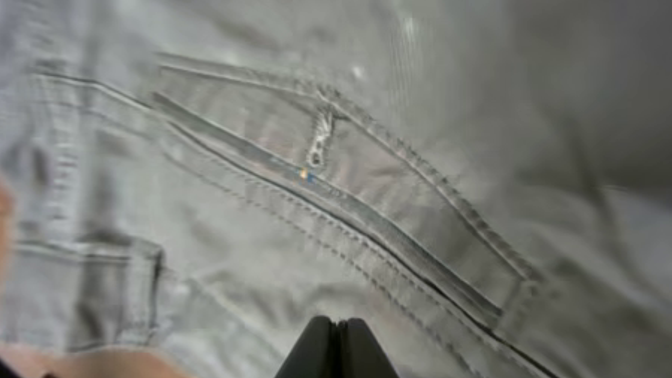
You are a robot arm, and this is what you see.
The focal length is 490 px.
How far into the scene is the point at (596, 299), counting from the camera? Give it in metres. 0.130
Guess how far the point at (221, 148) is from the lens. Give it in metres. 0.193
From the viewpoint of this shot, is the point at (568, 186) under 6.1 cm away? No
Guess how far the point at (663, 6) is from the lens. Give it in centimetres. 9.7
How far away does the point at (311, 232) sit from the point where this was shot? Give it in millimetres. 178
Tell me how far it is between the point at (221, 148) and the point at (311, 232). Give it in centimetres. 5.1
